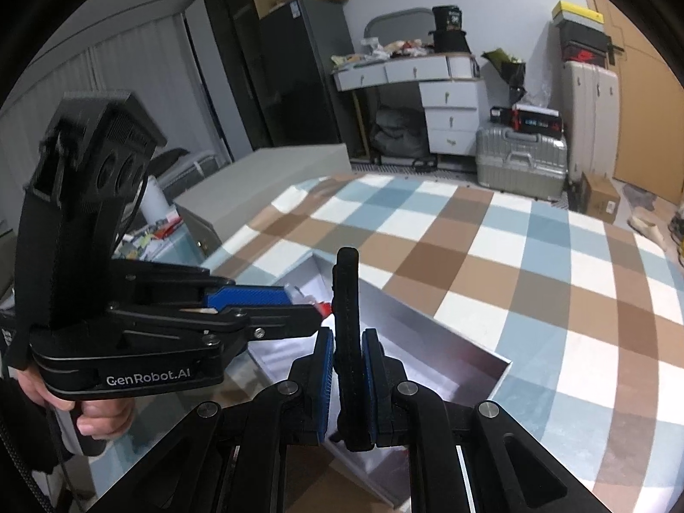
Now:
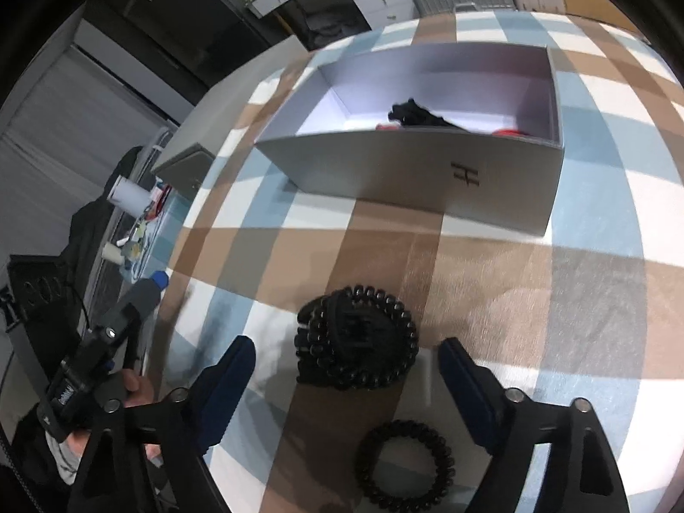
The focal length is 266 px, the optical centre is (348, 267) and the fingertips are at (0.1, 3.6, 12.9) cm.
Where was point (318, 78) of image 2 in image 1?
[311, 263]
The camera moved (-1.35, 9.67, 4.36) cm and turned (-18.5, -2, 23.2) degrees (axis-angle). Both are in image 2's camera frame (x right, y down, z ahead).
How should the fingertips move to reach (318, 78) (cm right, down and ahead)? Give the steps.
In image 1: (311, 263)
Lens distortion: too large to triangulate
Depth by eye ≈ 18.2 cm
Right of the camera ≈ -2.5 cm
Down from the camera ≈ -16.0 cm
From the fingertips = (right, down, depth) - fingertips = (-2.5, -16.0, 18.2) - (0.1, 3.6, 12.9) = (-2.6, -19.6, 5.3) cm
Is that point where the fingertips would close? no
